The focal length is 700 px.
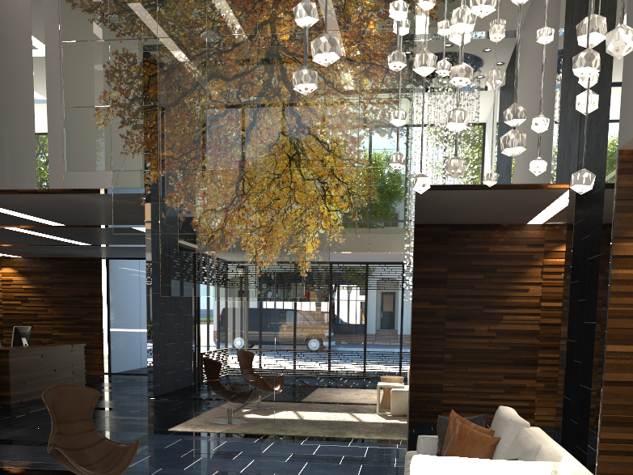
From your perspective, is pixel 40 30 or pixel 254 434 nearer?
pixel 254 434

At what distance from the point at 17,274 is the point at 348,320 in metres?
12.5

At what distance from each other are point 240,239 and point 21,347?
7098mm

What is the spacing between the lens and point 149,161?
262 inches

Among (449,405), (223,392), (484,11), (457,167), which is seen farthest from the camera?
(449,405)

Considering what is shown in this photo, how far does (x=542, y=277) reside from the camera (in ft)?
32.1

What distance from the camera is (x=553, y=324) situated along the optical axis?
31.8 ft

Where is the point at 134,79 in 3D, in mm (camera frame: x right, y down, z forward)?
(-1635, -1369, 6753)

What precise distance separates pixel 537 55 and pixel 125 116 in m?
3.90

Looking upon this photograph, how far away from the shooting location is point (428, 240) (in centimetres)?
1006

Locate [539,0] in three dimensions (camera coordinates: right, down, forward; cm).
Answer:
(209, -215, 726)

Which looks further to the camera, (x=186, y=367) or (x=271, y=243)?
(x=186, y=367)

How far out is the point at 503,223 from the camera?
391 inches

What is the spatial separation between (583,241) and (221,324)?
11.9 ft

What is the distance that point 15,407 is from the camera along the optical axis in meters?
10.6

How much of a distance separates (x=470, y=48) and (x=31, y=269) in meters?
13.1

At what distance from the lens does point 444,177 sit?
284 inches

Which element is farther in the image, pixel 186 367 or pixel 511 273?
pixel 511 273

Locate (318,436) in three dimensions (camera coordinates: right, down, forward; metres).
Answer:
(0.03, 2.05, 7.08)

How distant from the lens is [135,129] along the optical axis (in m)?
6.71

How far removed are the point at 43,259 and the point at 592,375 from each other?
47.3 feet

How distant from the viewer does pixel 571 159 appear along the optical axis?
7054mm

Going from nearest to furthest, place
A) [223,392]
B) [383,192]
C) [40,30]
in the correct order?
[383,192]
[223,392]
[40,30]
